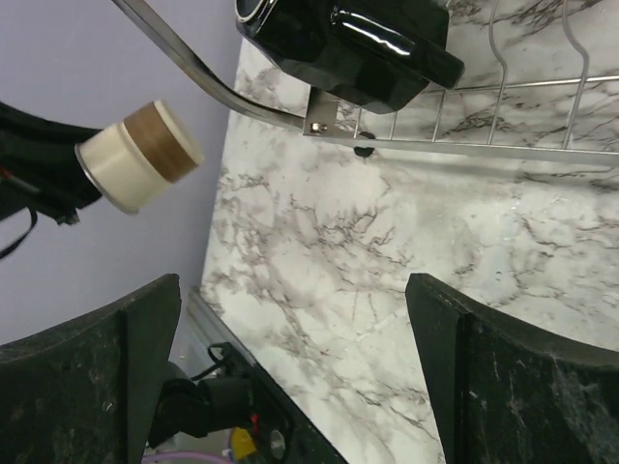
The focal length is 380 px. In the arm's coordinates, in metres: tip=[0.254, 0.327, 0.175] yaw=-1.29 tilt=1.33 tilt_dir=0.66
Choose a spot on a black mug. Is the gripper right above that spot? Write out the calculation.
Black mug: at (370, 52)
Where the gripper would land: (507, 296)
Gap right in the picture ≈ -0.001 m
Gap up in the picture ≈ 0.130 m
Picture right, in the arm's axes = (cos(yaw), sin(yaw)) = (cos(-1.29), sin(-1.29)) = (0.277, -0.961)
Picture up, in the arm's axes = (-sin(yaw), cos(yaw)) = (0.961, 0.277)
Move = gap right · picture right + gap up · picture up = -0.001 · (0.277, -0.961) + 0.130 · (0.961, 0.277) = (0.125, 0.037) m
New position = tip + move = (0.254, 0.327) + (0.125, 0.037) = (0.379, 0.364) m
Distance to move = √(0.125² + 0.037²) = 0.130 m
Lined up (within 0.02 m)? 0.130 ≥ 0.02, so no
